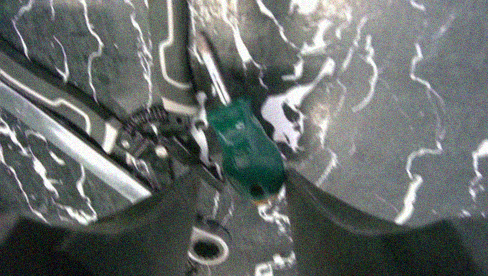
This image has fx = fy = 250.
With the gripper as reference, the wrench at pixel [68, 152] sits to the left.
